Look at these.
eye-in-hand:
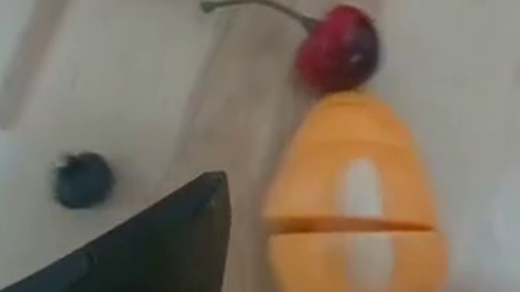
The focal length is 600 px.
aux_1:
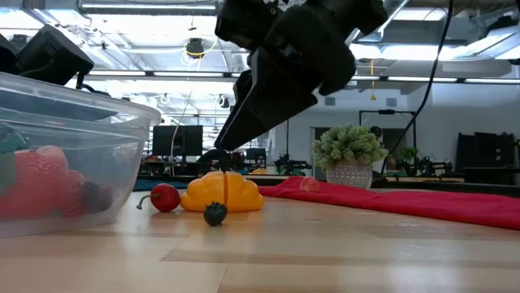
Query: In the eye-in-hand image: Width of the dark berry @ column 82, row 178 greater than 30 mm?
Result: No.
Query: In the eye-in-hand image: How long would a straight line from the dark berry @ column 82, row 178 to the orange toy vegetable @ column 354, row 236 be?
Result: Approximately 73 mm.
